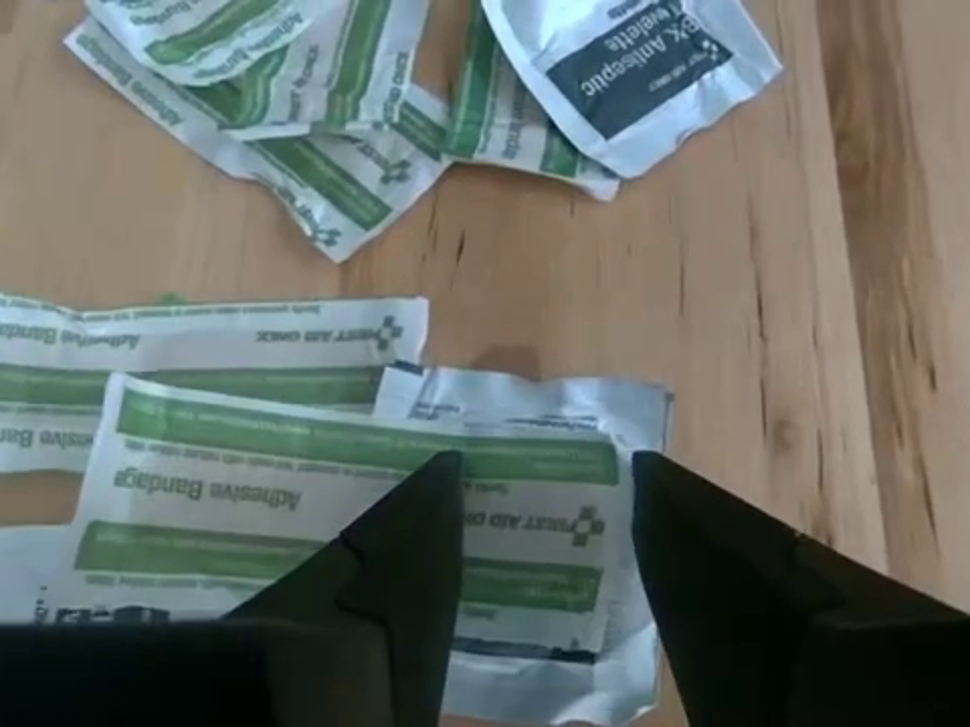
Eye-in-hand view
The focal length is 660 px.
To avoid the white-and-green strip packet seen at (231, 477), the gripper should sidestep right.
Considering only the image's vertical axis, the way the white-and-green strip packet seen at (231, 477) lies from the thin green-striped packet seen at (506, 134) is down.
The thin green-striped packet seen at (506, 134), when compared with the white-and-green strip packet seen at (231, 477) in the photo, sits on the right.
